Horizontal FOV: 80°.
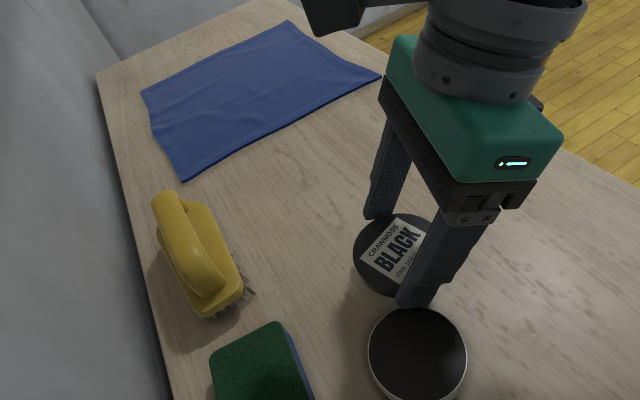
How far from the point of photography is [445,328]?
0.293 m

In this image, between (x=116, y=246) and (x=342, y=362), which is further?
(x=116, y=246)

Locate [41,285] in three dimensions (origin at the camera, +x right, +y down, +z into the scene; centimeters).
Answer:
(-19.2, 5.9, 26.5)

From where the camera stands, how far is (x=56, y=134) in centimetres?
45.6

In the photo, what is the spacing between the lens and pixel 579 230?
13.35 inches

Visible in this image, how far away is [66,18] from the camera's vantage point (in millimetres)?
1000

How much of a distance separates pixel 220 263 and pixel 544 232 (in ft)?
0.981

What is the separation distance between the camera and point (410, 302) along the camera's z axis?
0.270 m

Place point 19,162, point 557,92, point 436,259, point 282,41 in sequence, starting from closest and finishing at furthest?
point 436,259 → point 19,162 → point 282,41 → point 557,92

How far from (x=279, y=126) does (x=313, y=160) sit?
93mm

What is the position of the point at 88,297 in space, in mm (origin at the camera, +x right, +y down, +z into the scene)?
(-190, 80, 316)

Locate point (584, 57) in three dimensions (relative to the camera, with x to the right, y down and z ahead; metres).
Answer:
(1.194, -0.643, 1.733)

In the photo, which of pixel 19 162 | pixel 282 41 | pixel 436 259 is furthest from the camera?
pixel 282 41

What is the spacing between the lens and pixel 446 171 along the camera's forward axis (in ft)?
0.621

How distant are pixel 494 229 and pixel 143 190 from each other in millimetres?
442

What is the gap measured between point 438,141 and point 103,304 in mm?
308

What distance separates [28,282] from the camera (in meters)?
0.254

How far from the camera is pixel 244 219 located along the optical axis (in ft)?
1.463

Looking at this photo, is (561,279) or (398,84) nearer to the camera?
(398,84)

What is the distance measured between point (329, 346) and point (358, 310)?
4.0cm

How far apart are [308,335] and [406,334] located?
8.7cm

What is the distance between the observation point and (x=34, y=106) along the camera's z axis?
440mm

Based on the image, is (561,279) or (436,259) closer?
(436,259)
